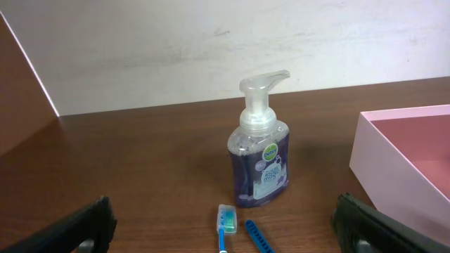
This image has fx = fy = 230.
The TCP must translate sideways to align with the purple soap pump bottle, by 4.0 cm to the right.
The hand-frame displacement from the fingertips to the blue toothbrush is 0.1 cm to the right, 15.2 cm down and 12.1 cm forward.
The end effector points straight at the blue razor after shifting 4.0 cm to the right and 15.2 cm down.
Ignoring sideways offset, the blue razor is ahead of the fingertips along the approach axis by 10.5 cm.
